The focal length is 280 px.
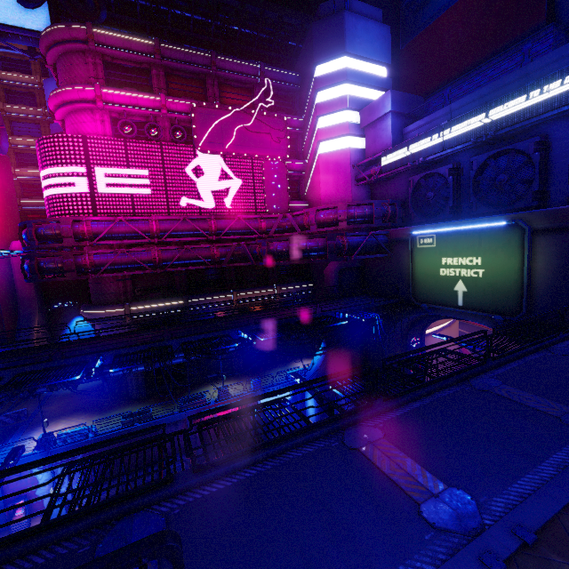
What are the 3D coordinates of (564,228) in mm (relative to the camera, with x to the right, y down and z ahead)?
(14205, -2868, 14453)

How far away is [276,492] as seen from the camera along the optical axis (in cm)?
554

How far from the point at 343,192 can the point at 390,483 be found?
28.1 metres

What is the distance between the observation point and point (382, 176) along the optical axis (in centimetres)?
2625

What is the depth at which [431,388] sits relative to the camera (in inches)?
346

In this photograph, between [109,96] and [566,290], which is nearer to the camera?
[566,290]

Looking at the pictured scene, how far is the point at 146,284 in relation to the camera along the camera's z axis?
1091 inches

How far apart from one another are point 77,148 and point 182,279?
13571 millimetres

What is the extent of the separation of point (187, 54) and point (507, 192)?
29.4 m

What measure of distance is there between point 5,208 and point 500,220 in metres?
46.9

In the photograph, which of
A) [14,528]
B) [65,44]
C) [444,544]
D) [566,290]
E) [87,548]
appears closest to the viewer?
[444,544]

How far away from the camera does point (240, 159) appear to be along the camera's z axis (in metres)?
28.7

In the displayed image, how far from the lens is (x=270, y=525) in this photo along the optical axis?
487cm

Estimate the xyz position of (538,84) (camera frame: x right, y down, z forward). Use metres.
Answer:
(13.62, -10.76, 15.27)

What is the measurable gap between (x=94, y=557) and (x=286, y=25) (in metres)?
50.1

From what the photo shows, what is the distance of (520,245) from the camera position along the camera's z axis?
51.5 feet

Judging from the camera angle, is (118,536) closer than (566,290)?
Yes

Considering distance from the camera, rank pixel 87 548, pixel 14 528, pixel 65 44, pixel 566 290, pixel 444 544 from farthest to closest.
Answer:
pixel 65 44
pixel 14 528
pixel 566 290
pixel 87 548
pixel 444 544

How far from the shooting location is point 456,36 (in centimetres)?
2655

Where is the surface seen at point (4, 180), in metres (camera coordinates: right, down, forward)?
(-32.23, -12.00, 32.69)

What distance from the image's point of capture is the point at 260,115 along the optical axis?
29.2 m

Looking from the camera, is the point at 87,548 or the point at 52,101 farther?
the point at 52,101

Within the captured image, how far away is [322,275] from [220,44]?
1196 inches
